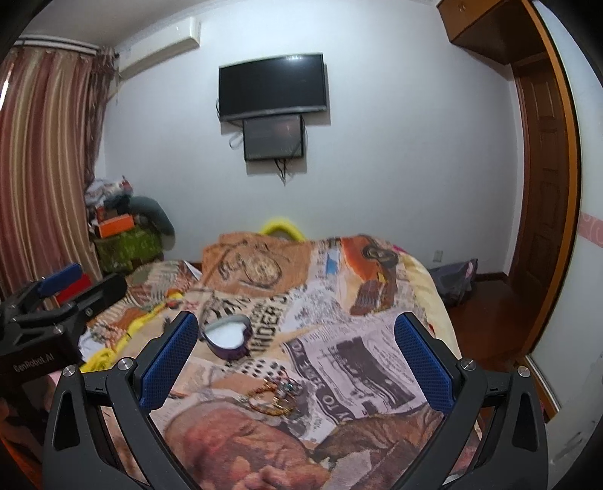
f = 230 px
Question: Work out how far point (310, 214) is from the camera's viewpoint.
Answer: 1.60 m.

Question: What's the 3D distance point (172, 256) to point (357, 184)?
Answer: 1.63 m.

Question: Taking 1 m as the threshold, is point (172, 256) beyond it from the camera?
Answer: Yes.

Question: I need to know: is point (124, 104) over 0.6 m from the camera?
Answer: Yes.

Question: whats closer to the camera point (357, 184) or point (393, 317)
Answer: Point (393, 317).

